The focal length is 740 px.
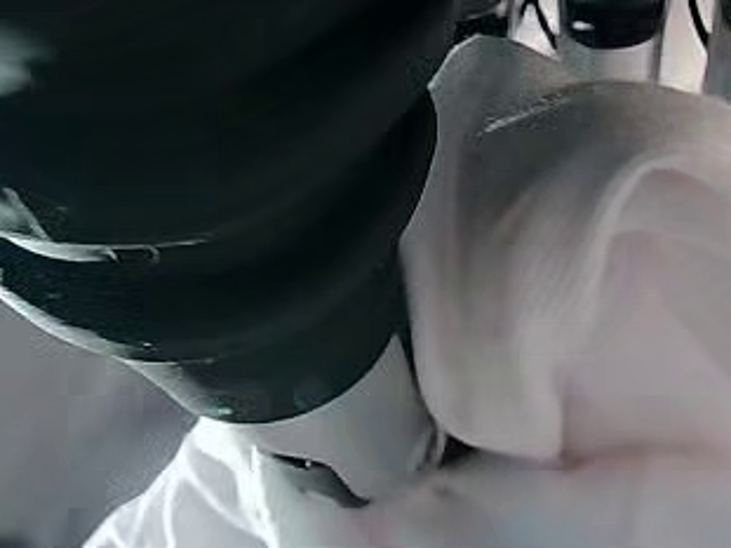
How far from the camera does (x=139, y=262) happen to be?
0.269ft

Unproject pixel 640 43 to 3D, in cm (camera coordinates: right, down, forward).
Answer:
(4.9, -4.1, 13.4)

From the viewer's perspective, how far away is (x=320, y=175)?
76 millimetres

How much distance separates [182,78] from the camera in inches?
2.66

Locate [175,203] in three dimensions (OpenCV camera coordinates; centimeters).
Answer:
(-1.7, -0.6, 7.3)

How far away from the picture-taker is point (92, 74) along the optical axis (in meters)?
0.07

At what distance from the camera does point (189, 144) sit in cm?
7.1

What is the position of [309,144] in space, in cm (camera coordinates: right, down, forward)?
(-0.5, -1.2, 7.3)

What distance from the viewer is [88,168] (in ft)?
0.23

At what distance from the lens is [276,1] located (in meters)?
0.07

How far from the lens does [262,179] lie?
7.3 cm

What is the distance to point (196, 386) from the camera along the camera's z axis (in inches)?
3.21
